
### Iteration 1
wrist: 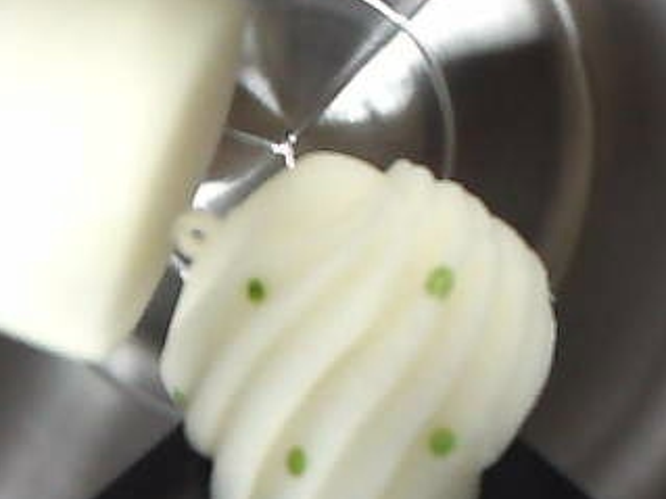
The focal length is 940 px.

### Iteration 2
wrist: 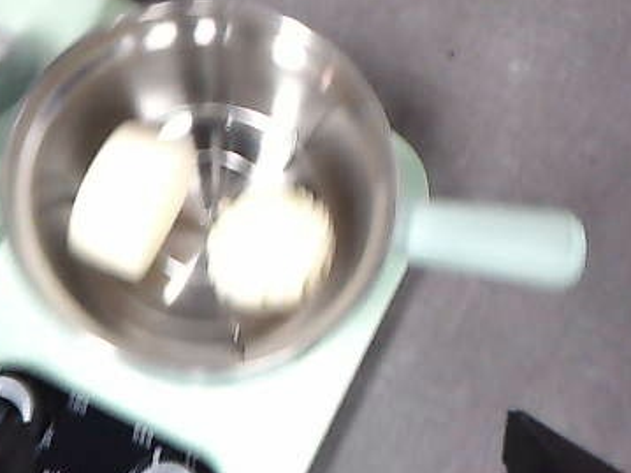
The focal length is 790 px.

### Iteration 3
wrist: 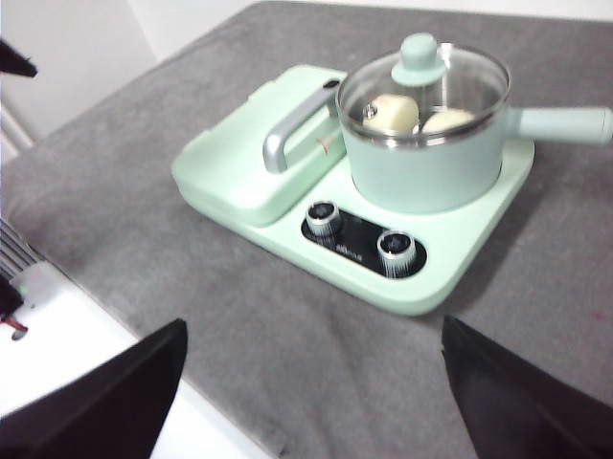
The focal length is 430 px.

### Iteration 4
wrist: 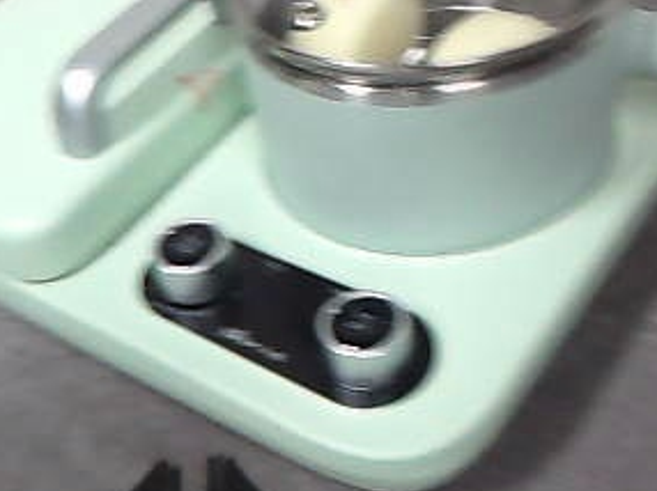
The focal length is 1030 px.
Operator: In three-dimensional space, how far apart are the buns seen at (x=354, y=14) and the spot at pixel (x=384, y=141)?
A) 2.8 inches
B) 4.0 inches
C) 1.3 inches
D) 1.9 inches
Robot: A
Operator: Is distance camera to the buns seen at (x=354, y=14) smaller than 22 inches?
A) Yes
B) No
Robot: A
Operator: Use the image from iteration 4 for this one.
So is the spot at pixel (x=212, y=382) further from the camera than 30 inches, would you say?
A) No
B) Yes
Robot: A
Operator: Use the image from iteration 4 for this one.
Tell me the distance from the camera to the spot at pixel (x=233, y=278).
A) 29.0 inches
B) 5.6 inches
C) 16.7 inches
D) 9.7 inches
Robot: C
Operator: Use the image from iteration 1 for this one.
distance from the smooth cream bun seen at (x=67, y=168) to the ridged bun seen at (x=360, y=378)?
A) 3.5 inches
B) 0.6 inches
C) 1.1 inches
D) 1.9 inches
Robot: D
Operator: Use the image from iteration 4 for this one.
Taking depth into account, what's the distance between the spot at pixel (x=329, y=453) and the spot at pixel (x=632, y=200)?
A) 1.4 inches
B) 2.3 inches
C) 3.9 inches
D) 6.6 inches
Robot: D
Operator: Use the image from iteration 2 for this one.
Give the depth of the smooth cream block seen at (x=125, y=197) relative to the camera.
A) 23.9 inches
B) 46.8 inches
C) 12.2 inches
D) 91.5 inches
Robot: C
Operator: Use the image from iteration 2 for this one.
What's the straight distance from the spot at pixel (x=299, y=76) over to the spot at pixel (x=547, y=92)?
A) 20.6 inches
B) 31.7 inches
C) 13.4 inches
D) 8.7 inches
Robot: D
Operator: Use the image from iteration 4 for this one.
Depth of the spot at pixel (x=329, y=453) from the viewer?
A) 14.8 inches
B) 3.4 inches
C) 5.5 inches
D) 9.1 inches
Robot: A
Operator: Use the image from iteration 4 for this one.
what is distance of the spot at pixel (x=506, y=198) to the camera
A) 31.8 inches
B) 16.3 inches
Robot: B
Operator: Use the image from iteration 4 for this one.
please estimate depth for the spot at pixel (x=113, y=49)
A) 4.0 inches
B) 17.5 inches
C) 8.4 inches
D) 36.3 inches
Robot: B
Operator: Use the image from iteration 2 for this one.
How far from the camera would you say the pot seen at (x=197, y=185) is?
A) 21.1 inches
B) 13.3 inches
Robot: B
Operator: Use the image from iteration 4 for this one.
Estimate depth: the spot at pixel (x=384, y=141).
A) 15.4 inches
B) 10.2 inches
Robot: A
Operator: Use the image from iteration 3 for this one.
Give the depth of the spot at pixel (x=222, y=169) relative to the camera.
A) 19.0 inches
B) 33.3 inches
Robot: A
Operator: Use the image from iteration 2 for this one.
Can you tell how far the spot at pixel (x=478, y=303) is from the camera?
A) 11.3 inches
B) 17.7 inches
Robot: B
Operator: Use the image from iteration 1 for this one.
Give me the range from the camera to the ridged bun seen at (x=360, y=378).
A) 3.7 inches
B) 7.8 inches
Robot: A
